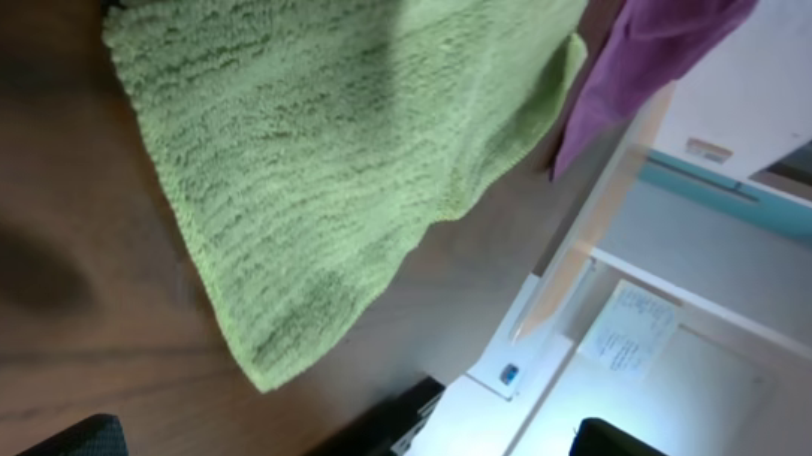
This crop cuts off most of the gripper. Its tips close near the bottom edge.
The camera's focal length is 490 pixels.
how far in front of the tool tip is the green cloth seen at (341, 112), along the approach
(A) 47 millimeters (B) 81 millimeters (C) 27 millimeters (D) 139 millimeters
B
